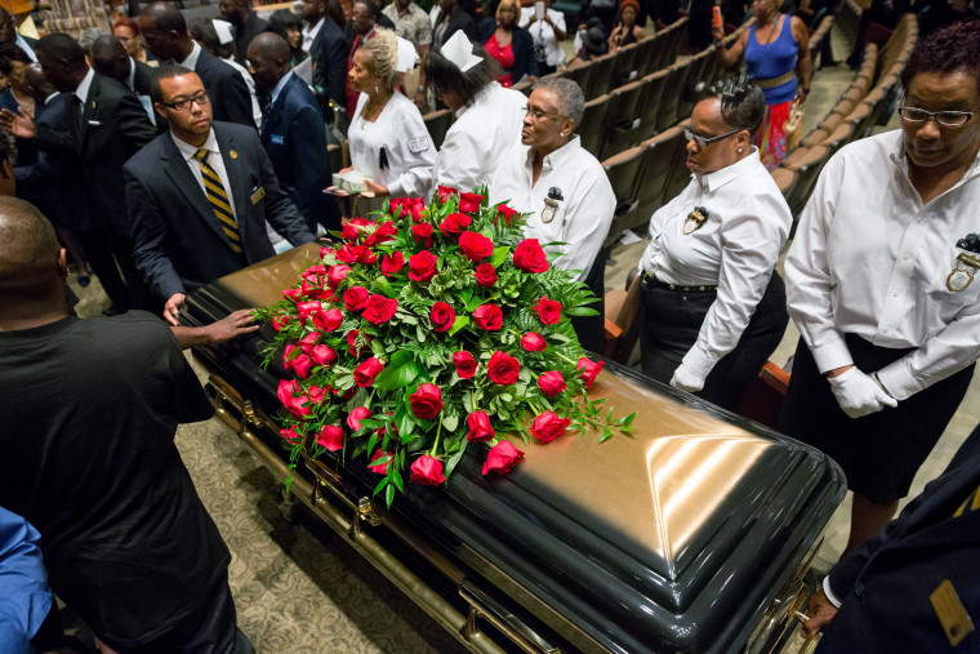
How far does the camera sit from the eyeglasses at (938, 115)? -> about 1.35 meters
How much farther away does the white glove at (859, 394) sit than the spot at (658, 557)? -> about 0.41 meters
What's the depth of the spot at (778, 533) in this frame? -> about 1.28 meters
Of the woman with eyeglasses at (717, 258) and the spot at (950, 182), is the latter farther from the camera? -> no
